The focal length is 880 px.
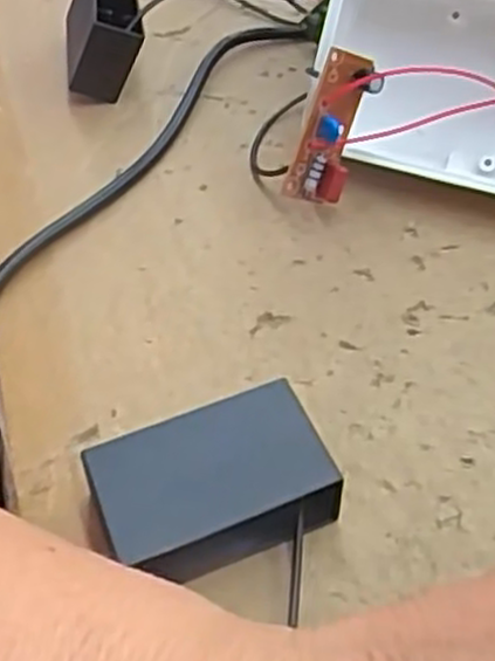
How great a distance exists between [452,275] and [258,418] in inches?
3.21

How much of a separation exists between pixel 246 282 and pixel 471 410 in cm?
6.9

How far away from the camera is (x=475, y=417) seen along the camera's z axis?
0.217 meters

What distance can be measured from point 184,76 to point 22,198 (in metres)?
0.077

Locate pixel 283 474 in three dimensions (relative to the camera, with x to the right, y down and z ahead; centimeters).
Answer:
(0.7, 2.9, 18.9)

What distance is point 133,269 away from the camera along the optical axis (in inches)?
9.79

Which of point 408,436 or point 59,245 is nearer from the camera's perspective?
point 408,436

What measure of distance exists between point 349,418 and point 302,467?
1.28 inches

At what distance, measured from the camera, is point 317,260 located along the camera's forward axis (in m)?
0.250

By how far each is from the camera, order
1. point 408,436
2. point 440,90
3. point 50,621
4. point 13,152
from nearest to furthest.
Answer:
point 50,621 < point 408,436 < point 440,90 < point 13,152

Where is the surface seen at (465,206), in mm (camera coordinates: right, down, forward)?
(64, -37, 257)

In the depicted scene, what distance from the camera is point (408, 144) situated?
25.7 cm

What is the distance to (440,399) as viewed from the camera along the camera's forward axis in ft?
0.727

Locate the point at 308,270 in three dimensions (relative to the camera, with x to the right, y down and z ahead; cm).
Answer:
(1.7, -1.7, 24.9)

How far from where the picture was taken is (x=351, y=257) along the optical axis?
0.251 metres

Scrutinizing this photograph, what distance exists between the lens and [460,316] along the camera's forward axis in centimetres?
23.8

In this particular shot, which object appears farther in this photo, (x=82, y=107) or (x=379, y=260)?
(x=82, y=107)

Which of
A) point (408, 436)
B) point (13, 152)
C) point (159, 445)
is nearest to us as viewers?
point (159, 445)

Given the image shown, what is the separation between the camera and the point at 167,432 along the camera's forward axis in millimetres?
196

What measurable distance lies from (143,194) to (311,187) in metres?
0.053

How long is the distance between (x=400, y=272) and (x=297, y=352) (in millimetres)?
40

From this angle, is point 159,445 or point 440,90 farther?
point 440,90

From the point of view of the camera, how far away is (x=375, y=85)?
9.60 inches
